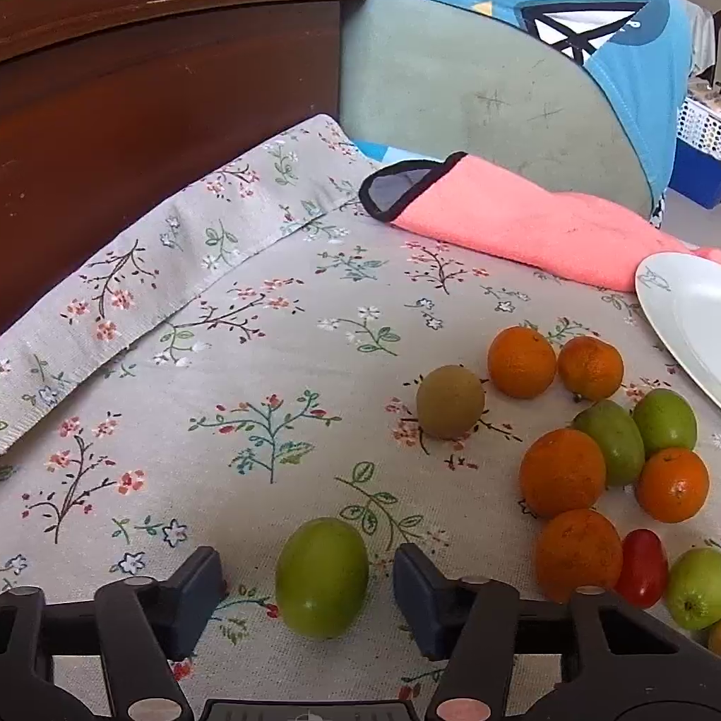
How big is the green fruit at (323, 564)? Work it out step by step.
Real size ≈ 3.6 cm
Edges: (312, 639), (331, 516)
Size in pixels = √((331 - 312)² + (639 - 516)²) = 124 px
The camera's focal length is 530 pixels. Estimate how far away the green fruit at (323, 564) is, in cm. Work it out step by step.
Distance = focal length · real size / size in pixels = 530 · 3.6 / 124 = 15.4 cm
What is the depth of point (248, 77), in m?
0.304
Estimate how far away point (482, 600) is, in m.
0.094
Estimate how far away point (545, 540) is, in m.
0.154
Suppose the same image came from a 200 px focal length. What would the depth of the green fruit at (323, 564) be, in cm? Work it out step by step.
Distance = focal length · real size / size in pixels = 200 · 3.6 / 124 = 5.8 cm
